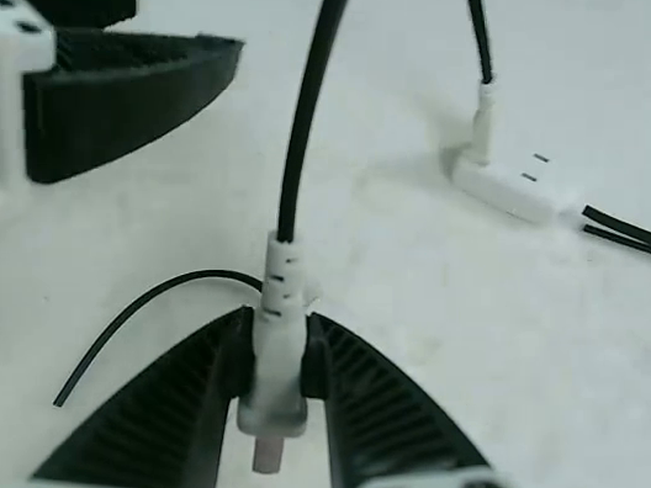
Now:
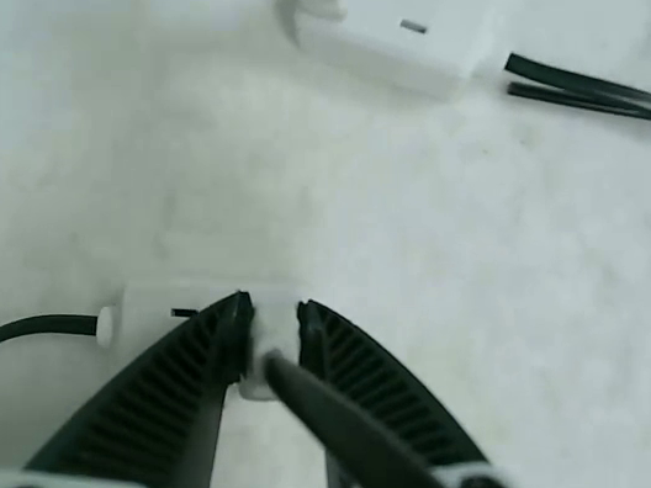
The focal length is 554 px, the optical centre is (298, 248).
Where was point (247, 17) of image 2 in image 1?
[419, 160]
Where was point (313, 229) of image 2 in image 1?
[445, 286]
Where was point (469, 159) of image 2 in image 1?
[553, 263]
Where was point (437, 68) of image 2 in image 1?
[536, 207]
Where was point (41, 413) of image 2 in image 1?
hidden
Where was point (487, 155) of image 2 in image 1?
[566, 263]
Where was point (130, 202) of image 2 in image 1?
[328, 249]
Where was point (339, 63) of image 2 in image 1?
[474, 194]
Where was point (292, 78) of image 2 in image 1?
[443, 197]
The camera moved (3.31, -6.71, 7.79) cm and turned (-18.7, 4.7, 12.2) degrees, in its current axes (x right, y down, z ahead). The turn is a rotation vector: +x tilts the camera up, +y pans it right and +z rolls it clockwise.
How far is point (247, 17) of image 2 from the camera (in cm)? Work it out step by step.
In image 1: (419, 160)
Lens distortion: small
Corrected for the turn = (419, 160) rotated by (18.7, -4.7, -12.2) degrees = (340, -62)
Disparity in x = 340 - 247 = 93 px
Pixels from centre = 340 - 298 = 42 px
Depth = (focal length * move right - pixels from centre * move ahead) / disparity = (554 * 3.31 - 42 * 7.79) / 93 = (1833.74 - 327.18) / 93 = 1506.56 / 93 = 16.2 cm
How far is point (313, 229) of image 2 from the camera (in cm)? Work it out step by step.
In image 1: (445, 286)
Lens distortion: small
Corrected for the turn = (445, 286) rotated by (18.7, -4.7, -12.2) degrees = (387, 76)
Disparity in y = 76 - 229 = -153 px
Pixels from centre = 76 - 248 = -172 px
Depth = (focal length * move down - pixels from centre * move ahead) / disparity = (554 * (-6.71) - (-172) * 7.79) / (-153) = (-3717.34 - (-1339.88)) / (-153) = -2377.46 / (-153) = 15.5 cm
